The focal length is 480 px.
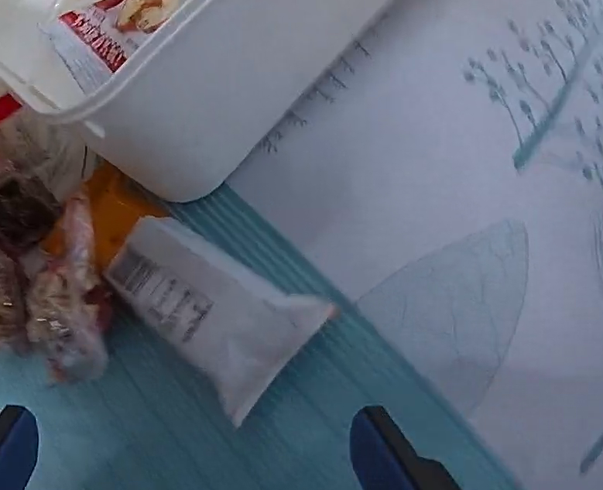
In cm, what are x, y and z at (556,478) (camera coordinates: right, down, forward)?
(9.8, 7.9, 13.9)

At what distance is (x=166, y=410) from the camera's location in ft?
0.582

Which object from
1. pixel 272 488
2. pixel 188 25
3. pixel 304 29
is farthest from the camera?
pixel 304 29

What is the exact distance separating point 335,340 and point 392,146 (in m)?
0.085

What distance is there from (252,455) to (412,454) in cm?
9.1

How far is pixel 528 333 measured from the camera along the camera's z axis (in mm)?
160

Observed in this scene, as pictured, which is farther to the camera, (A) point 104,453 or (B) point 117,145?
(A) point 104,453

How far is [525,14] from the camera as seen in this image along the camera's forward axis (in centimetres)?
20.9

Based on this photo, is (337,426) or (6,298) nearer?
(337,426)

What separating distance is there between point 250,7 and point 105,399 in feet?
0.551

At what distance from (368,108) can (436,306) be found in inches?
3.64

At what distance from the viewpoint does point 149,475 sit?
16.8 cm

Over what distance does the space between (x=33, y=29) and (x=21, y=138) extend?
18.9cm

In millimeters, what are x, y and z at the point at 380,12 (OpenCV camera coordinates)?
(45, -118, 220)

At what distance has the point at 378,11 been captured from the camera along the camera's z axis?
215 mm

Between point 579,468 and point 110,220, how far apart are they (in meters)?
0.214

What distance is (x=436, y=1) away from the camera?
8.78 inches

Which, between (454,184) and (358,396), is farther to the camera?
(454,184)

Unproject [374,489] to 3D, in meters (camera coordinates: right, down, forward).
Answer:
(0.019, 0.055, 0.098)

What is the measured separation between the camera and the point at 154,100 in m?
0.140

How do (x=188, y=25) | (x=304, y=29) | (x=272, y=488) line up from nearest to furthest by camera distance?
(x=188, y=25)
(x=272, y=488)
(x=304, y=29)

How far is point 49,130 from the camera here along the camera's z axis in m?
0.188

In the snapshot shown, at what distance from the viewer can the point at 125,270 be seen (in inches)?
7.05
